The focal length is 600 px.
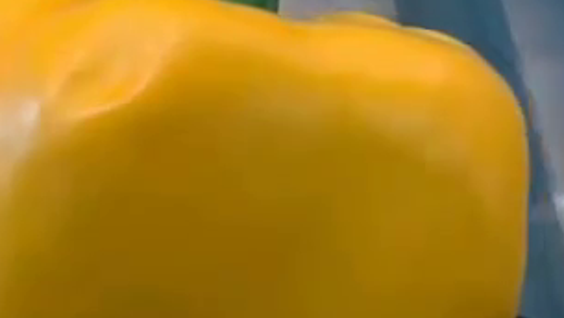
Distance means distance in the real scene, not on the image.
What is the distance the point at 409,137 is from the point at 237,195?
1.8 centimetres

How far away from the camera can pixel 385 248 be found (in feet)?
0.216

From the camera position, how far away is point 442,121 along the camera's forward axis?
6.5 centimetres

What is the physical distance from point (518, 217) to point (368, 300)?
0.019m

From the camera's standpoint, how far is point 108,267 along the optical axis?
0.192 ft

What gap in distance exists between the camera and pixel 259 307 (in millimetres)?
64

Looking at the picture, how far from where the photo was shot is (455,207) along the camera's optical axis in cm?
6.7

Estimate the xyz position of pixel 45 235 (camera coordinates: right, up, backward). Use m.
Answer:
(-0.024, -0.008, -0.057)

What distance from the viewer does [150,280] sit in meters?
0.060

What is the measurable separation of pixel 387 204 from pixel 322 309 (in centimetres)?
1.3

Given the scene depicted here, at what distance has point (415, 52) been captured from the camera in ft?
0.219

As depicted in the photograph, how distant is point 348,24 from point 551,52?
0.499 feet

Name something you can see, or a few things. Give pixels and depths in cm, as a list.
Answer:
- yellow pepper (235, 237): 6.2 cm

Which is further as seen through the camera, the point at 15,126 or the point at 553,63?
the point at 553,63

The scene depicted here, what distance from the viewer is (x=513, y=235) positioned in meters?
0.071

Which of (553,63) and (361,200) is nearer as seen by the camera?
(361,200)

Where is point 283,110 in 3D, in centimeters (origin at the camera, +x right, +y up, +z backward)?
(0.0, 0.5, -6.0)
